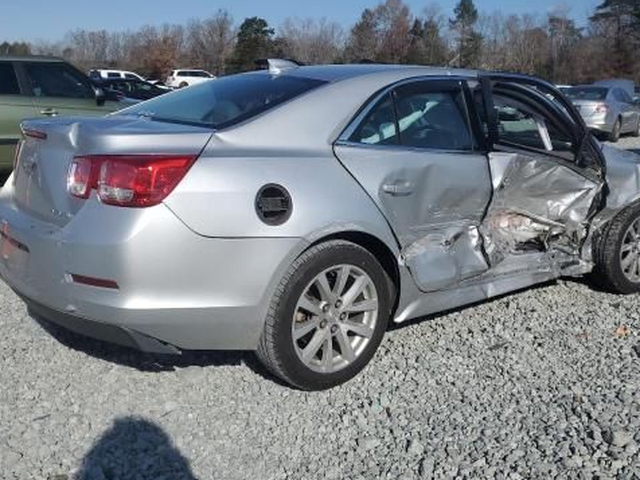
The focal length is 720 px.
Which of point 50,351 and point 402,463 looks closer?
point 402,463

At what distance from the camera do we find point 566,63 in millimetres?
65987

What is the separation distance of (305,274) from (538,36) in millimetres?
72349

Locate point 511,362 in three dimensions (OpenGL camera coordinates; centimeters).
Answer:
(104, -66, -387)

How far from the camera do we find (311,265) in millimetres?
3253

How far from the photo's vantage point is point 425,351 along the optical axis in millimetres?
3979

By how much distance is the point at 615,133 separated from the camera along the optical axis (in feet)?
58.3

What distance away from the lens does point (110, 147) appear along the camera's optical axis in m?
3.01

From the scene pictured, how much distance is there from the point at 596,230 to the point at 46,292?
343 cm

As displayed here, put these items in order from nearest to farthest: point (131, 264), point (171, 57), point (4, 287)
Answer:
point (131, 264) → point (4, 287) → point (171, 57)

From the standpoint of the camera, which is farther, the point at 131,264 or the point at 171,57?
the point at 171,57

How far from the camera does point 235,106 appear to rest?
3.62m

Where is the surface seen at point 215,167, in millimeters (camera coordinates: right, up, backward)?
(-442, 309, -3049)

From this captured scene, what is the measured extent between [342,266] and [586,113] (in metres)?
15.6

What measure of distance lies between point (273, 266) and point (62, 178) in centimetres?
102

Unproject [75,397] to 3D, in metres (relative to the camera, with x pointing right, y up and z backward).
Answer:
(-1.16, -0.75, -3.45)

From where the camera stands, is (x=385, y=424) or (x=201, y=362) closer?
(x=385, y=424)

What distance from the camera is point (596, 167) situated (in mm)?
4726

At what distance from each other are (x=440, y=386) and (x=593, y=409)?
2.37 feet

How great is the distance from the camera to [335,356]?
352 centimetres

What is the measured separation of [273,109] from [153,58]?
59.5 m

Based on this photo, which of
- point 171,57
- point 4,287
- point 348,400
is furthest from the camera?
point 171,57

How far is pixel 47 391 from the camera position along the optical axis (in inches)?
138
